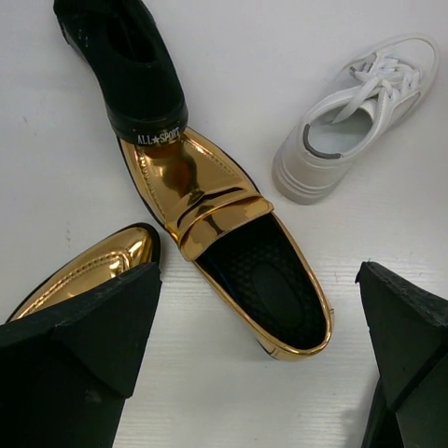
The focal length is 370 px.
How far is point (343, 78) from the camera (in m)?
0.417
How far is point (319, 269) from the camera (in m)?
0.370
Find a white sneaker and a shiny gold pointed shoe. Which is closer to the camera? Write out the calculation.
White sneaker: pixel (381, 86), depth ≈ 33.1 cm
Shiny gold pointed shoe: pixel (226, 229), depth ≈ 28.4 cm
Depths: 28.4 < 33.1
Answer: shiny gold pointed shoe
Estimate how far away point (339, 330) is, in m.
0.359
